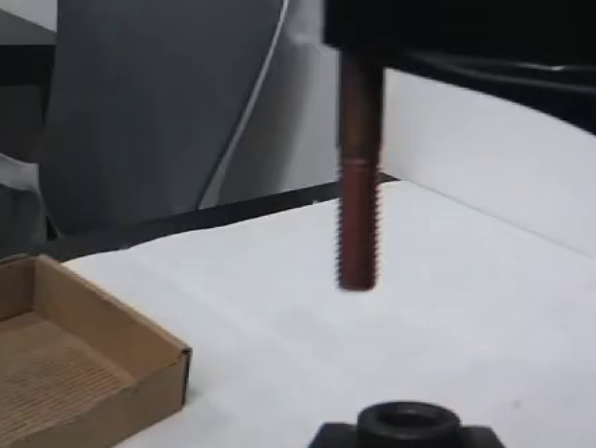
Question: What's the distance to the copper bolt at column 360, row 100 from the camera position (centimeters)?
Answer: 12.5 cm

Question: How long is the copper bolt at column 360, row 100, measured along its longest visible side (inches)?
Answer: 1.8 in

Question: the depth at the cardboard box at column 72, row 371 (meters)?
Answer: 0.406 m

